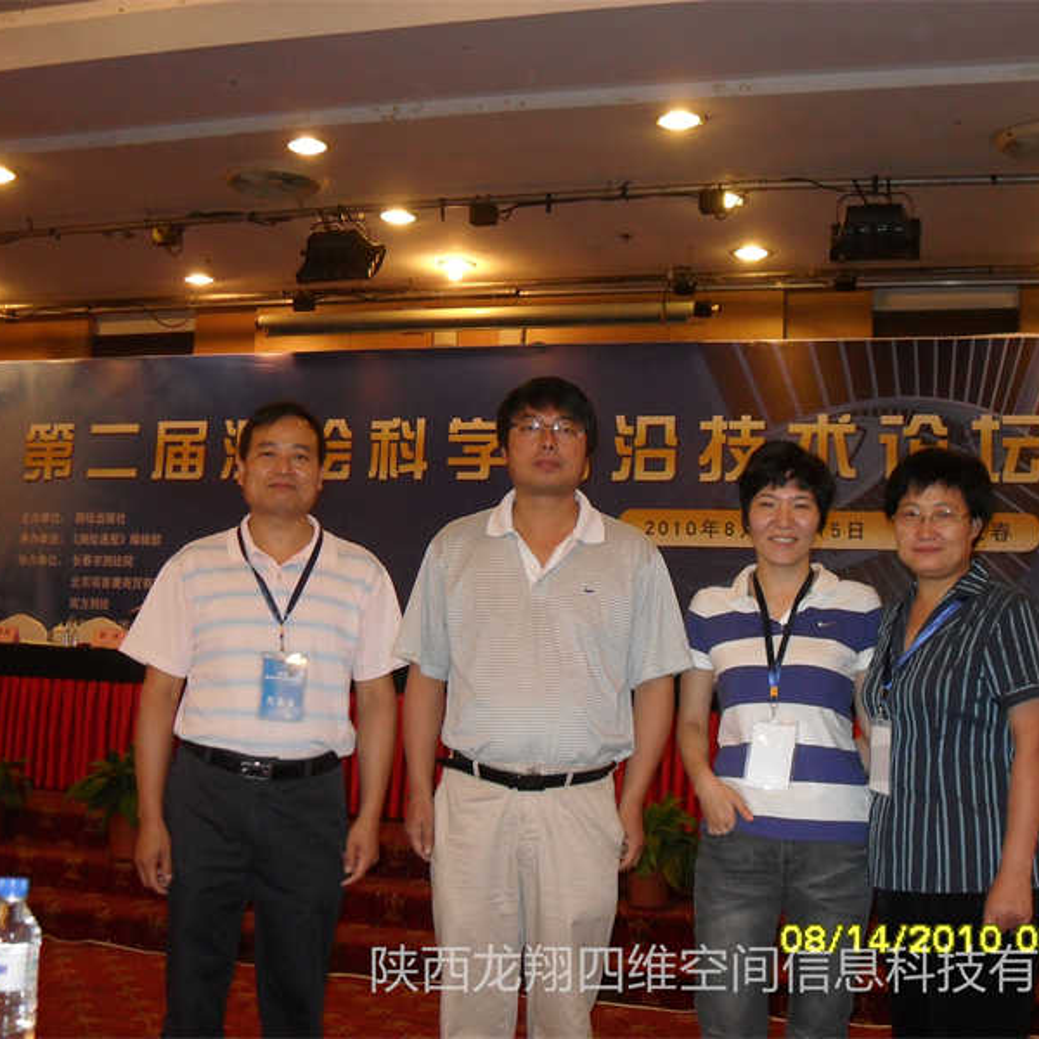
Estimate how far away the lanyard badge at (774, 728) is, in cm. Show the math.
Edge pixels: (756, 578), (747, 785)
True span ≈ 37.5 cm
Apparent span = √((756 - 747)² + (785 - 578)²) = 207 px
Focal length ≈ 1400 px
Depth = focal length · true span / apparent span = 1400 · 37.5 / 207 = 253.6 cm
